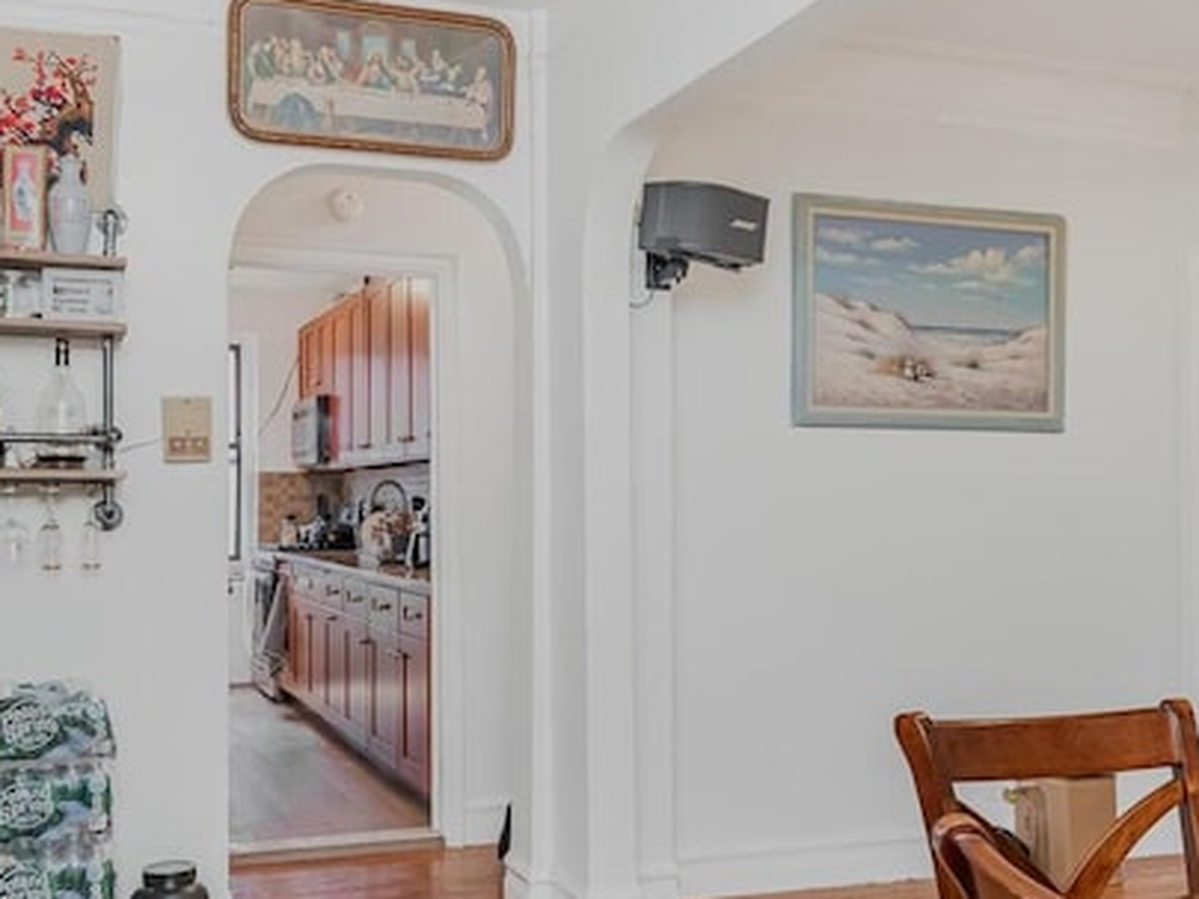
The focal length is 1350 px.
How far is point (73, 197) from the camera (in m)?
3.355
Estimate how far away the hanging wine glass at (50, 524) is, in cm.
340.6
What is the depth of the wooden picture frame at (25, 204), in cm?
333.6
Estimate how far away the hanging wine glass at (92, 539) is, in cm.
344.5
